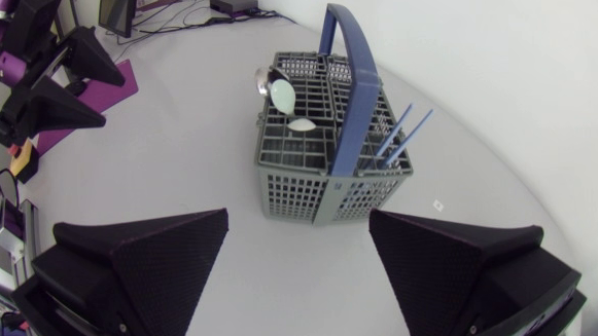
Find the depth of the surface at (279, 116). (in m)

The surface at (279, 116) sits 0.231 meters from the camera.

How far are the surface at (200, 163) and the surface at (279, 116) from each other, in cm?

The Euclidean distance from the surface at (200, 163) to the surface at (279, 116) measures 17.4 centimeters.

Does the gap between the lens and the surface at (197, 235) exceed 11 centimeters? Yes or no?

No.

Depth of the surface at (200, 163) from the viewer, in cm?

The surface at (200, 163) is at a depth of 33.5 centimeters.

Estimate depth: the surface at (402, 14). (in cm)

Relative to the camera, the surface at (402, 14) sits at a depth of 43.8 centimeters.

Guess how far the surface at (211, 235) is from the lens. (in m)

The camera is separated from the surface at (211, 235) by 0.085 meters.

